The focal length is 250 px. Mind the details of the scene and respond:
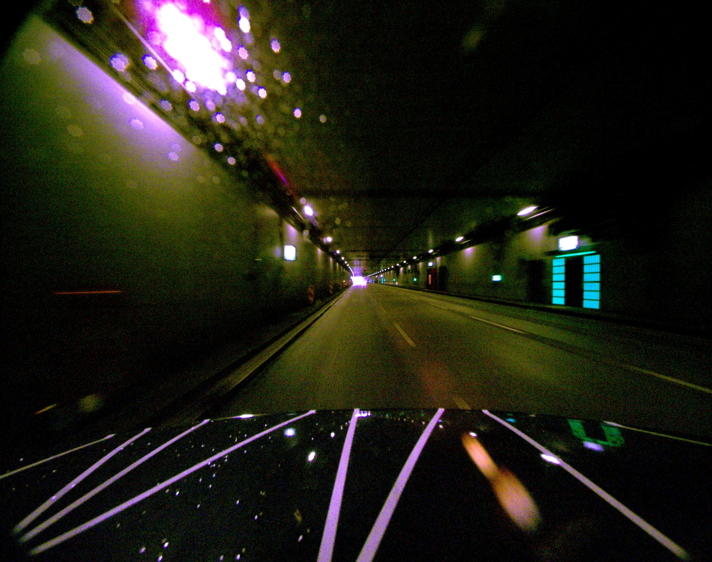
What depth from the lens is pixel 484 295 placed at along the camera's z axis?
731 inches

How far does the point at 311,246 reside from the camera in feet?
56.2

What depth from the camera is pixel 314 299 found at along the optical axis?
17604 millimetres

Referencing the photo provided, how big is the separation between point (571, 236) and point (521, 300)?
4.48 m

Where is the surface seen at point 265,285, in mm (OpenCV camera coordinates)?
(-3177, 65, 8678)

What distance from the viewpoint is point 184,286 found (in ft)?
15.4

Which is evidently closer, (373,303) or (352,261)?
(373,303)

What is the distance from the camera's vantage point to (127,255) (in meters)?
3.54

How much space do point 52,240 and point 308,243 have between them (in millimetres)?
13508

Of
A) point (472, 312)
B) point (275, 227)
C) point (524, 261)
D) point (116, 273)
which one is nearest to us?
point (116, 273)

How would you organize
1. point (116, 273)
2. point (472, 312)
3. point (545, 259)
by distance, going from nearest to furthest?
point (116, 273), point (472, 312), point (545, 259)

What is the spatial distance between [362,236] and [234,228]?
1430 cm

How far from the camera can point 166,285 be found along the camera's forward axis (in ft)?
14.0

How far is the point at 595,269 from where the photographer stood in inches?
383

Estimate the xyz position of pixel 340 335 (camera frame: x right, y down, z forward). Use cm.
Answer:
(-52, 162, 778)

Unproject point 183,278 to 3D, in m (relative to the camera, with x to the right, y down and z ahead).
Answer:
(-3.24, -0.10, 4.67)

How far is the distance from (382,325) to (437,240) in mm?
16429

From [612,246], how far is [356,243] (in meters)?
17.4

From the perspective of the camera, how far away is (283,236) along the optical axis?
35.1ft

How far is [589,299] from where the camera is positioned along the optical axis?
1039 cm

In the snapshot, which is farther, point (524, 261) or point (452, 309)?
point (524, 261)

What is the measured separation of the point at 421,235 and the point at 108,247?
19.0m

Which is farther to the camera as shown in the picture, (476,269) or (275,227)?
(476,269)
